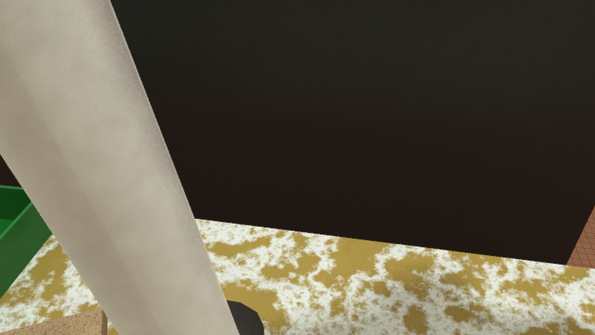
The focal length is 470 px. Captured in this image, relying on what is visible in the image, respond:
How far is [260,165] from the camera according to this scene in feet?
3.508

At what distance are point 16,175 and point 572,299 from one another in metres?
0.704

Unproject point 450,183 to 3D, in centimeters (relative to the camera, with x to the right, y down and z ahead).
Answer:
(32.7, 3.4, 100.2)

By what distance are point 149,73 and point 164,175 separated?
764 mm

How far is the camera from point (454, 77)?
85.7 centimetres

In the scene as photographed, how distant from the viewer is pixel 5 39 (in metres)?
0.190

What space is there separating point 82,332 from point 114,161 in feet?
1.483

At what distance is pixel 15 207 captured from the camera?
780mm

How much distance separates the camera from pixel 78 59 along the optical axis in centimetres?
21.0

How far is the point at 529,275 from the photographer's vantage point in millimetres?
698

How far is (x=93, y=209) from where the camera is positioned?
0.248 metres

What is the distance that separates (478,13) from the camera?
30.82 inches

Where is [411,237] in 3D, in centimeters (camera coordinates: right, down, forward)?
(27.1, 16.6, 111.6)

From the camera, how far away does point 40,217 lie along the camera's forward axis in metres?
0.746

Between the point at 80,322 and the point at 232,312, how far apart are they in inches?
10.91

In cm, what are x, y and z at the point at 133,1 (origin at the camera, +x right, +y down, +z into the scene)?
(-31.0, -31.4, 88.7)
